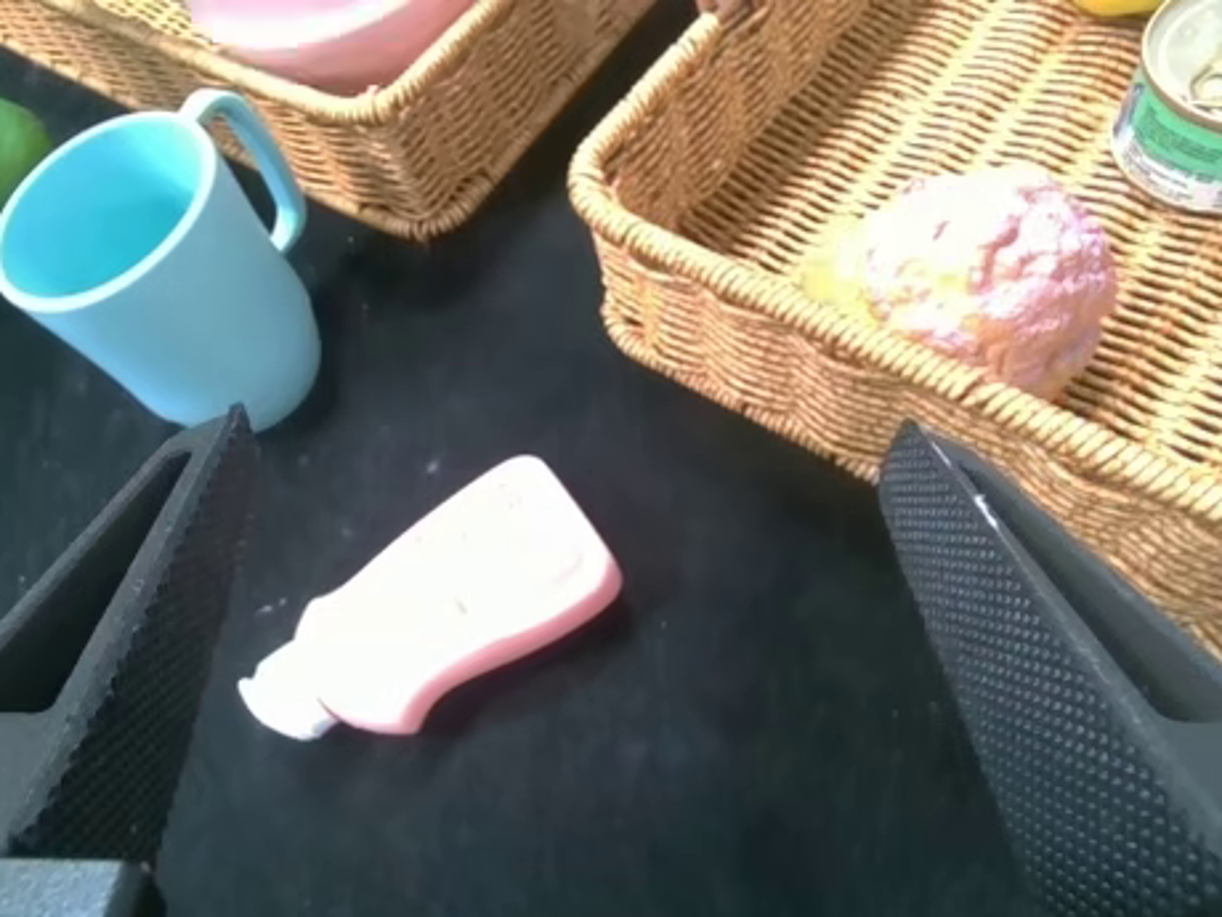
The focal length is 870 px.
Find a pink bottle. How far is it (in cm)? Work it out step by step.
Pixel: (444, 599)
Edge pixels: (269, 725), (583, 516)
Apparent size = √((583 - 269)² + (725 - 516)²) = 377 px
Physical size ≈ 11.2 cm
Distance from the camera = focal length × physical size / apparent size = 870 × 11.2 / 377 = 25.8 cm
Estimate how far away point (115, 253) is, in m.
0.309
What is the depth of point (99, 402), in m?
0.363
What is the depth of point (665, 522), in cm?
27.1
